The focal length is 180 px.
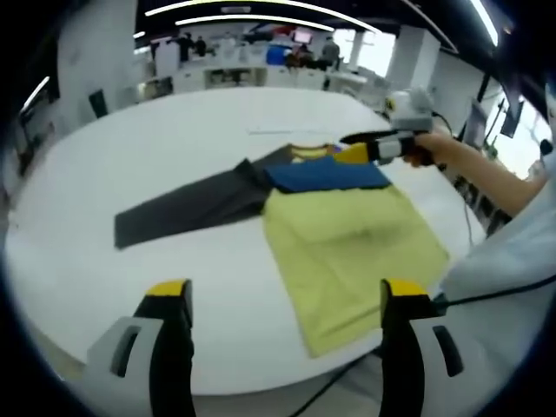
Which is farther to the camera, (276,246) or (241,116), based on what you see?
(241,116)

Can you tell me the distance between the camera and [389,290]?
0.084 m

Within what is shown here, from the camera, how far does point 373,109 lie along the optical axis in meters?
2.047

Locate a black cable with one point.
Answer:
(487,296)

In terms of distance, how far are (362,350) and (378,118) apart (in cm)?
102.9

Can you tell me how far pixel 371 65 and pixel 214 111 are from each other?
212.05 inches

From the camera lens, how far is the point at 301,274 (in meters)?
0.256

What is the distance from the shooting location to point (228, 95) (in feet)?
2.539

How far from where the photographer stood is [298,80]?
2041mm

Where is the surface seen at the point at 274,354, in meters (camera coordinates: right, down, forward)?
(-0.014, 0.190, 0.175)

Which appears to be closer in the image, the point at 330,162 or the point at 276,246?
the point at 276,246

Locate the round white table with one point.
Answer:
(104, 174)

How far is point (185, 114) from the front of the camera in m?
0.590

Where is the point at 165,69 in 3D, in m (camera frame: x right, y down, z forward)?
(-1.452, -1.626, 1.427)

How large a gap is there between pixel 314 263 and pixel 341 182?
0.681 feet

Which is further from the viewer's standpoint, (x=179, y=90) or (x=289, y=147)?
(x=179, y=90)

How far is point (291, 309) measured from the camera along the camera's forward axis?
0.220m

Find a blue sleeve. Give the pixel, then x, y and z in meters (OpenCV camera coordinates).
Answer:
(326, 175), at (0.093, -0.062, 0.410)

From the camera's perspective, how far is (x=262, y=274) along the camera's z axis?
0.822 feet

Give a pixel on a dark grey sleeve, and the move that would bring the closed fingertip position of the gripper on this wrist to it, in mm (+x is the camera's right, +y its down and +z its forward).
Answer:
(187,207), offset (-178, -43, 183)

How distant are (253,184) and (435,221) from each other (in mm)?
476
